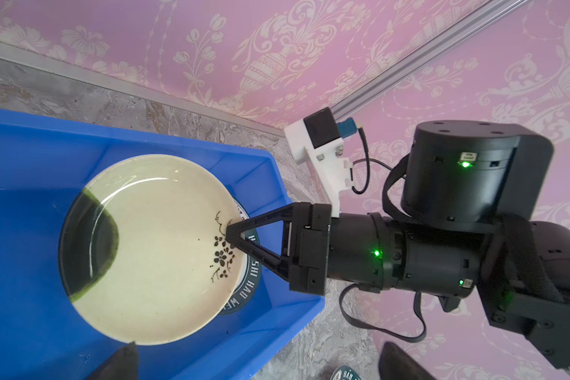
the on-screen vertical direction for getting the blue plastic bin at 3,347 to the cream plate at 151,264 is up
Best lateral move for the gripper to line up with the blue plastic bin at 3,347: left.
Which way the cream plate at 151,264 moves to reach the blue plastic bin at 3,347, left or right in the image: left.
